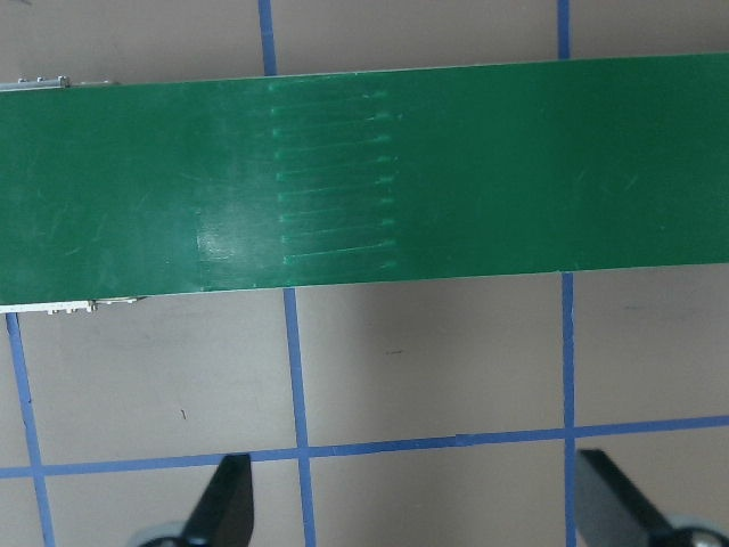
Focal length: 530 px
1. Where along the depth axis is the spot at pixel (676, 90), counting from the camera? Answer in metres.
0.373
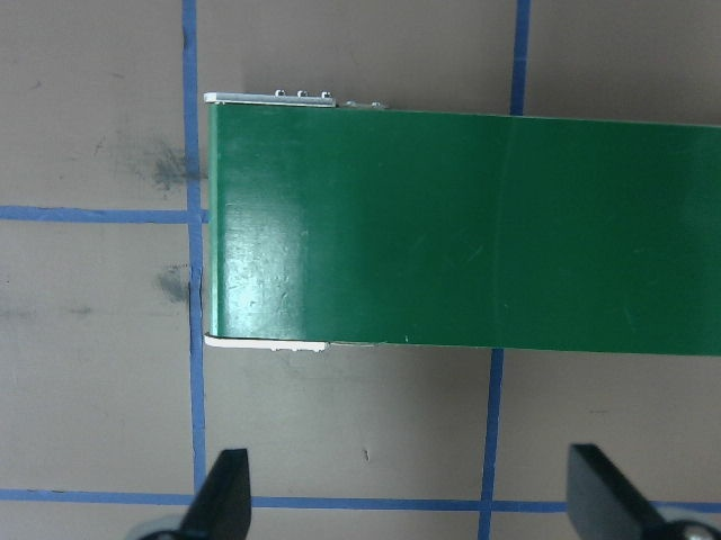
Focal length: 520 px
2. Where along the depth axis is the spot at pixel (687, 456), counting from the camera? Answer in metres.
0.437
